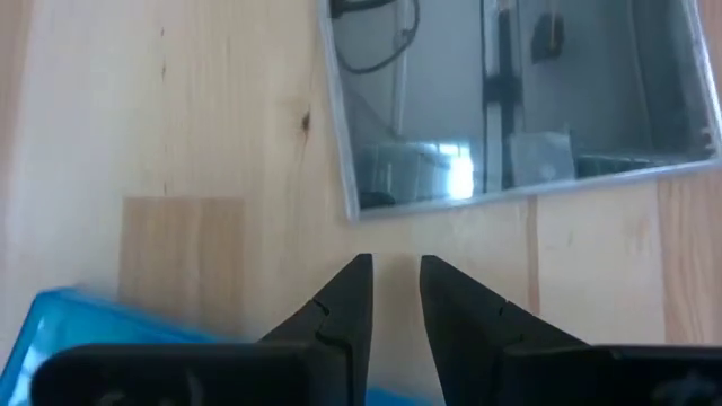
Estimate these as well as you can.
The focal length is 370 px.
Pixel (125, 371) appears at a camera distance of 1.4 inches.
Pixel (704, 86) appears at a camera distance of 5.0 inches.
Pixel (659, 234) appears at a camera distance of 5.0 inches.
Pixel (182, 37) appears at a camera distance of 4.8 inches.
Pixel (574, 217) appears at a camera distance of 4.9 inches.
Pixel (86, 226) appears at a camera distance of 4.5 inches.
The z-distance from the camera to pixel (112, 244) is 4.5 inches.
